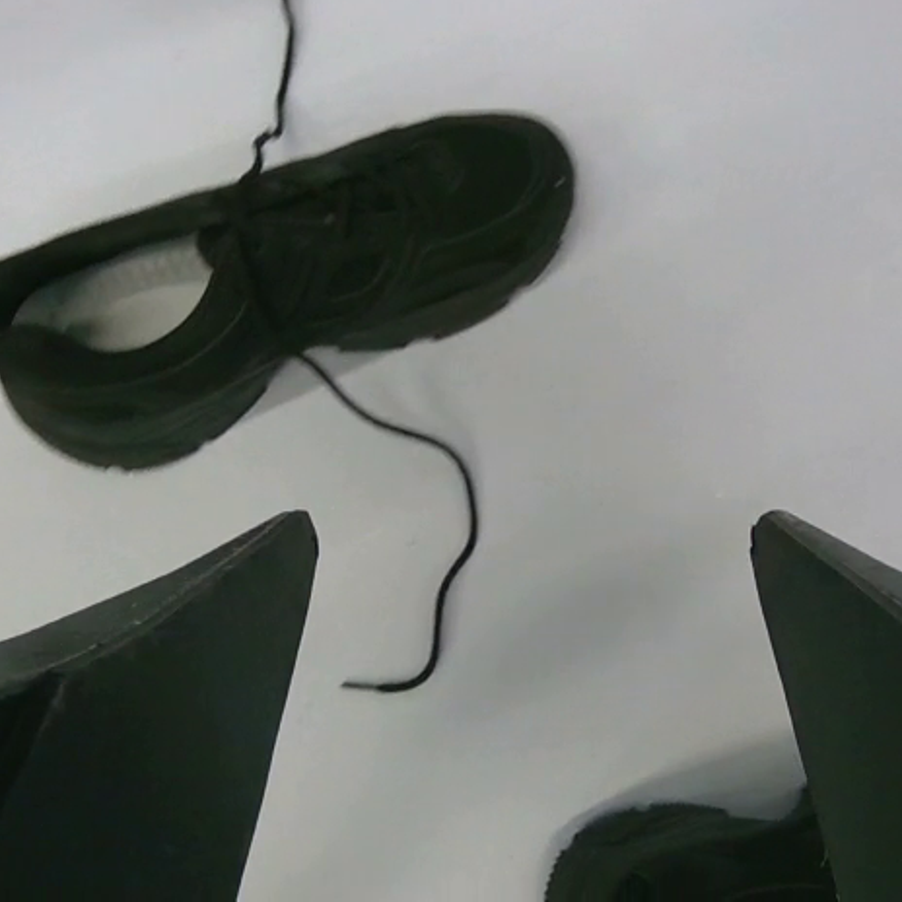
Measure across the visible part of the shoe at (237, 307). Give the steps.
True size ≈ 25.8 cm
Opposite edges: (3, 386), (573, 196)
Size in the image = √((573 - 3)² + (386 - 196)²) = 601 px
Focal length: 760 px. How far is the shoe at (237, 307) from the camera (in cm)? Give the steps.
Distance from the camera = focal length · true size / size in the image = 760 · 25.8 / 601 = 32.6 cm
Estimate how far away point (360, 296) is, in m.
0.326
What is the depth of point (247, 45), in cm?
42.3
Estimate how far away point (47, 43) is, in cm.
41.2
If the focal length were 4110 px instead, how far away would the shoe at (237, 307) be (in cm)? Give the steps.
Distance from the camera = focal length · true size / size in the image = 4110 · 25.8 / 601 = 176.4 cm
